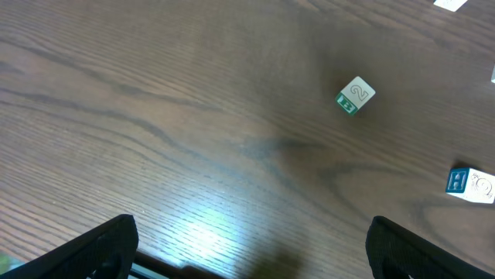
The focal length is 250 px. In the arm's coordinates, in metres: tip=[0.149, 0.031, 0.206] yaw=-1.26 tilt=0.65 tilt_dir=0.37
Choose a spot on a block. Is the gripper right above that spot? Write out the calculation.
Block: pixel (469, 183)
Where the gripper would land: (255, 201)
Offset right in the picture ≈ 0.233 m
Offset up in the picture ≈ 0.022 m
Picture right, in the arm's axes = (cos(yaw), sin(yaw)) = (cos(-1.26), sin(-1.26)) = (0.306, -0.952)
Picture up, in the arm's axes = (-sin(yaw), cos(yaw)) = (0.952, 0.306)
Move = offset right × picture right + offset up × picture up = 0.233 × (0.306, -0.952) + 0.022 × (0.952, 0.306) = (0.092, -0.215) m
New position = tip + move = (0.149, 0.031) + (0.092, -0.215) = (0.241, -0.184) m
Length of the move = √(0.092² + (-0.215)²) = 0.234 m
Lined up (within 0.02 m)? 0.234 ≥ 0.02, so no
